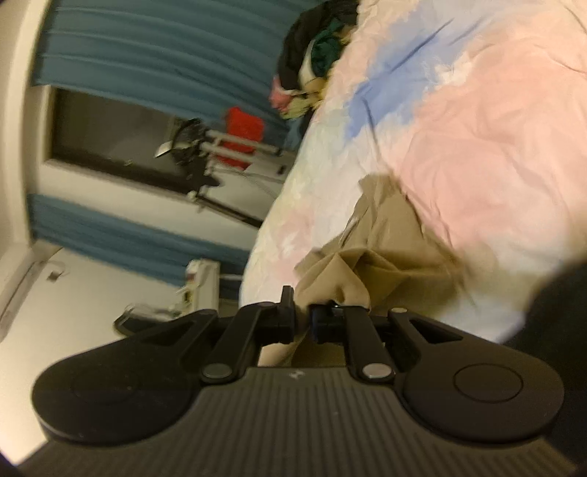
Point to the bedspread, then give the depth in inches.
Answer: (487,121), 9 in
